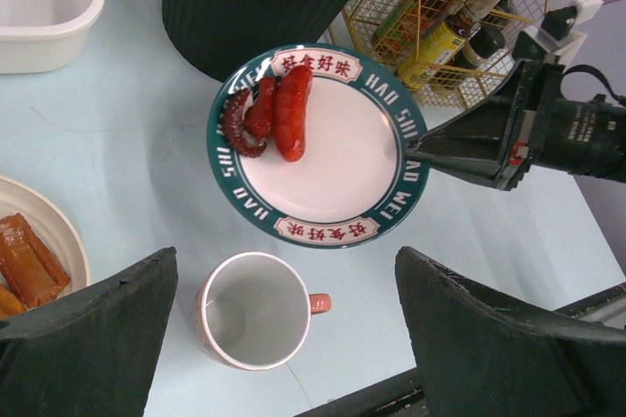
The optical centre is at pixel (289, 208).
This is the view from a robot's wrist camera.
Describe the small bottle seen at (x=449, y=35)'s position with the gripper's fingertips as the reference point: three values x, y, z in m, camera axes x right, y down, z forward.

(0.191, -0.226, 0.292)

